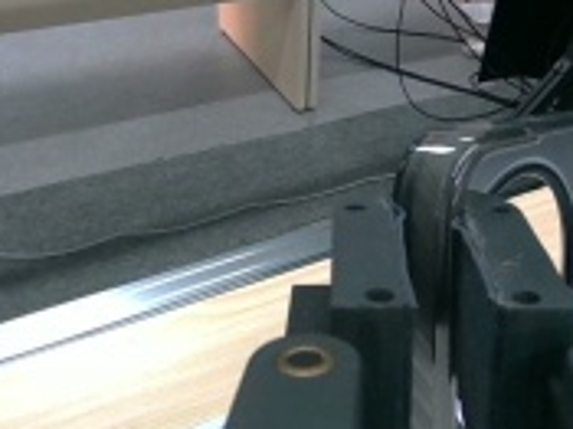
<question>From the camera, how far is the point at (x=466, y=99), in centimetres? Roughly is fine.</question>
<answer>193</answer>
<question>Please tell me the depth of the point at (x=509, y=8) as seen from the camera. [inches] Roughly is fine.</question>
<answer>60</answer>
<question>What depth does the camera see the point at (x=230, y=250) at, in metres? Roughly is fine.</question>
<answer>1.45</answer>
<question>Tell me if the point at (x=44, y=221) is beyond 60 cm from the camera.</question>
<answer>yes</answer>
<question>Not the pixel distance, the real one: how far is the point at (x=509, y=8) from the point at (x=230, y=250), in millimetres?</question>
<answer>801</answer>
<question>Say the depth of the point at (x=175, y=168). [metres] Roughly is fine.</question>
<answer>1.67</answer>
